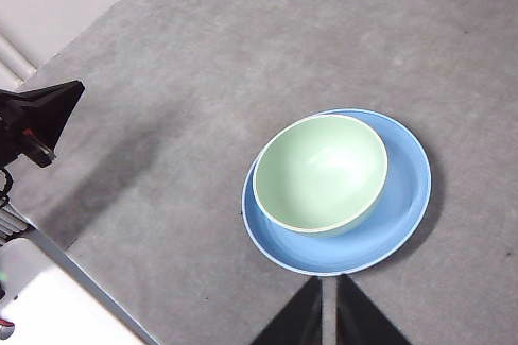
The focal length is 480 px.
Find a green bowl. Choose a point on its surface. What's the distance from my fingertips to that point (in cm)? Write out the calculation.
Where the fingertips would meet: at (330, 291), depth ≈ 12.3 cm
Green bowl: at (320, 175), depth ≈ 51.7 cm
Forward = object depth − fingertip depth = 51.7 − 12.3 = 39.4 cm
Right of the fingertips ≈ -0.9 cm
Down from the fingertips ≈ -3.1 cm
Straight-line distance = √(forward² + right² + down²) = √(39.4² + (-0.9)² + (-3.1)²) = 39.5 cm
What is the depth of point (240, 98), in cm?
62.9
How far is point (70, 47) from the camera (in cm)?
77.8
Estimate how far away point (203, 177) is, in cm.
57.3
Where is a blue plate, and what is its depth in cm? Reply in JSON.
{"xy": [345, 253], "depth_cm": 46.9}
